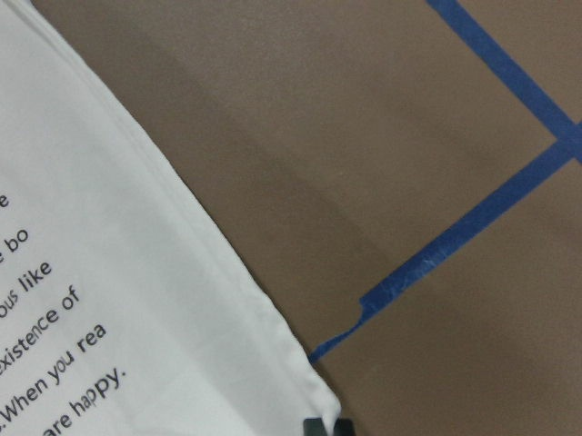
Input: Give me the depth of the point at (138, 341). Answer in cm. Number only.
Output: 20.8
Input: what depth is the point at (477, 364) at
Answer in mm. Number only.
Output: 186
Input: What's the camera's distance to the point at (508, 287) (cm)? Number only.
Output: 18.5
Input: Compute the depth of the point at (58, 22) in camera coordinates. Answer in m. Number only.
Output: 0.234
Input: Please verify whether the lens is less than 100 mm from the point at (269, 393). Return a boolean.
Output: False
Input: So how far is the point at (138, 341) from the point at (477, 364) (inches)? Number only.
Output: 6.3
